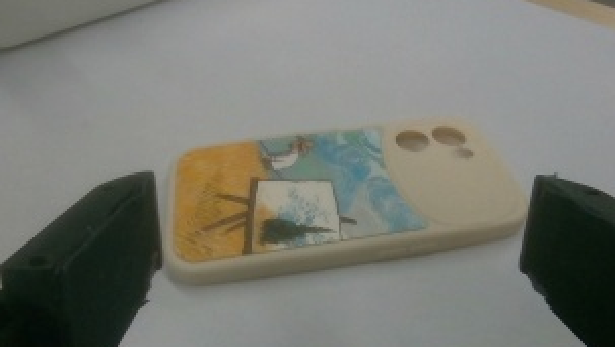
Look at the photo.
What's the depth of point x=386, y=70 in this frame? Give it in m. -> 0.312 m
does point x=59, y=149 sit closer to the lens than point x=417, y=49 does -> Yes
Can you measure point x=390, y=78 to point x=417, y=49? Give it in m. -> 0.045 m
